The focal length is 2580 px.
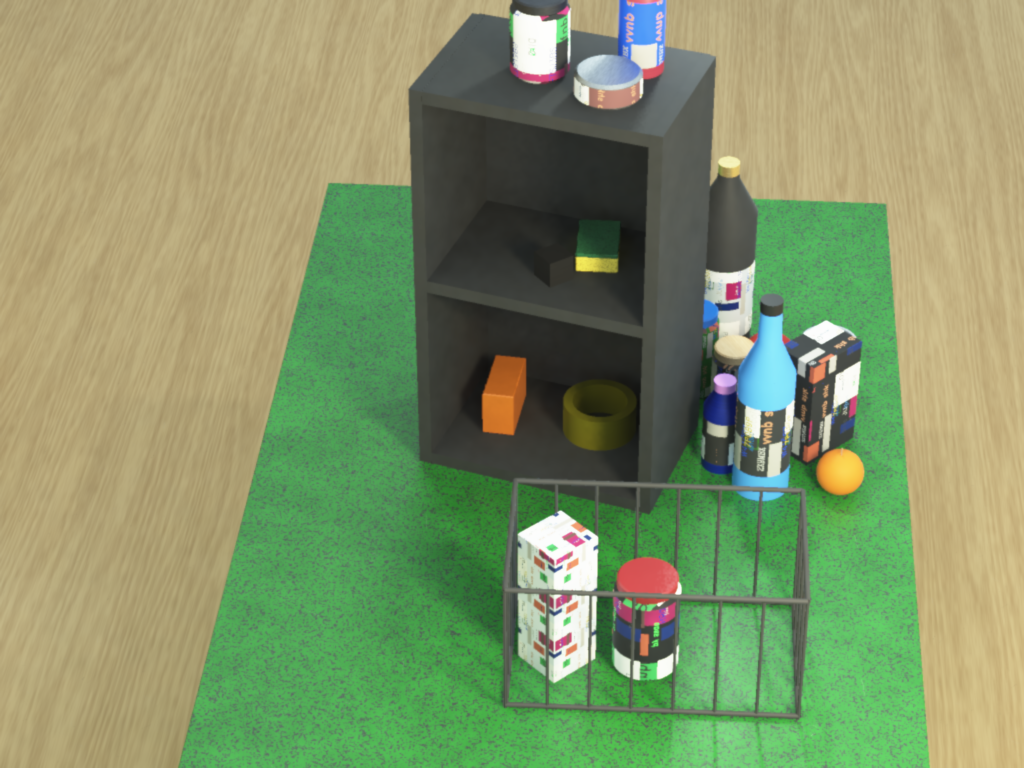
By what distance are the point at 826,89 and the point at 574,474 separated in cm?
235.5

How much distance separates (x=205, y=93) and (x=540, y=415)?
2255mm

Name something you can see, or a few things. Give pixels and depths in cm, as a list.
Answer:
- bottle (719,426): 347.3 cm
- box (556,567): 307.5 cm

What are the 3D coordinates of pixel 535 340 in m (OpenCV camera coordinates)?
(0.033, -0.061, 3.635)

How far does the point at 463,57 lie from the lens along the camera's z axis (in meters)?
3.273

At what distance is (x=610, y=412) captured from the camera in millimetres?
3603

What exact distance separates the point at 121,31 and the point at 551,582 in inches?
122.26

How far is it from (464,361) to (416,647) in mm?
506

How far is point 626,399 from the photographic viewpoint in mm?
3558

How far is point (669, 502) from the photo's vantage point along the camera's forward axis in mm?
3471

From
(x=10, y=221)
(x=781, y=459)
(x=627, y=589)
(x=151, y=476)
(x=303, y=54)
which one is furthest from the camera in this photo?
(x=303, y=54)

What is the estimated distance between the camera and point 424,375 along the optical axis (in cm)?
345.8

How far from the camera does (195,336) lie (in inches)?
191.99

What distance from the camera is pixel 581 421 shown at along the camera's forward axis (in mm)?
3515

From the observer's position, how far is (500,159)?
3.483 meters

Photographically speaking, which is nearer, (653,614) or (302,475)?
(653,614)

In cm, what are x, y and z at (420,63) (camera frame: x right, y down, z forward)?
(-20.4, -71.4, 573.7)

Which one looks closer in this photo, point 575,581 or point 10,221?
point 575,581
